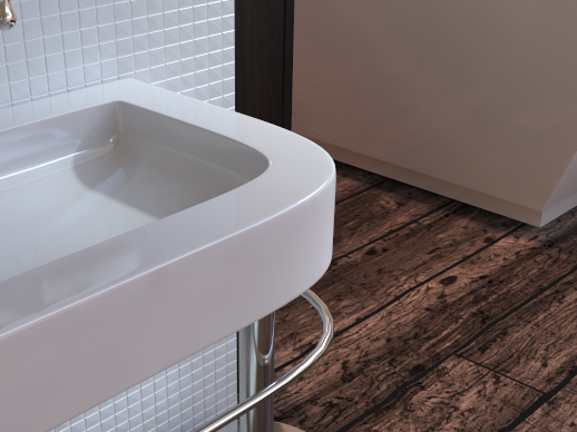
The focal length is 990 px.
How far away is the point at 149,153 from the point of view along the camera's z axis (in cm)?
91

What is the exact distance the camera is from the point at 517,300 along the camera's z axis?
213 cm

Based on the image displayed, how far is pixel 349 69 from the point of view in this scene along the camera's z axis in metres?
2.55

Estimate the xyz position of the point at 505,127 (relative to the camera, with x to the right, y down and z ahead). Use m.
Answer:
(0.50, -0.21, 2.29)

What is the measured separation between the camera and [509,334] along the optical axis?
2005 millimetres

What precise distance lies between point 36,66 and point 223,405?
1.95ft

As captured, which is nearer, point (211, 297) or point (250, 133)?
point (211, 297)

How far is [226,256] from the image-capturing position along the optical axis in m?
0.67

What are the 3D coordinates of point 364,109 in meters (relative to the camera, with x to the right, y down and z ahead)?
(0.20, -0.28, 2.57)

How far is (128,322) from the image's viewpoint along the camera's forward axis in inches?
24.5

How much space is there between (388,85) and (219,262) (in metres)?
1.87

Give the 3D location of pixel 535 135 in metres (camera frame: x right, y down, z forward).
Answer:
(0.56, -0.18, 2.25)

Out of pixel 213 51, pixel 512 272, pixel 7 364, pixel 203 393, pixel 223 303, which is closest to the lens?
pixel 7 364

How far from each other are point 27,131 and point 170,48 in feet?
0.73

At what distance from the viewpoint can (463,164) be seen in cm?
243

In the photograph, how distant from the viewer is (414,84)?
7.95 feet

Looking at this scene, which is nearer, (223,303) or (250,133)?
(223,303)

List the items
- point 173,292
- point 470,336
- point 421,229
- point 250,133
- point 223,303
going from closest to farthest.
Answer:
point 173,292 < point 223,303 < point 250,133 < point 470,336 < point 421,229

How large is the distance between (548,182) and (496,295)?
1.05ft

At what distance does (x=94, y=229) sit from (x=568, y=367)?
132 cm

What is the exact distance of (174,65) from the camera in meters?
1.04

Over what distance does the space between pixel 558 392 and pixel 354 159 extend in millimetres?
1089

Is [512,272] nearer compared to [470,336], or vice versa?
[470,336]
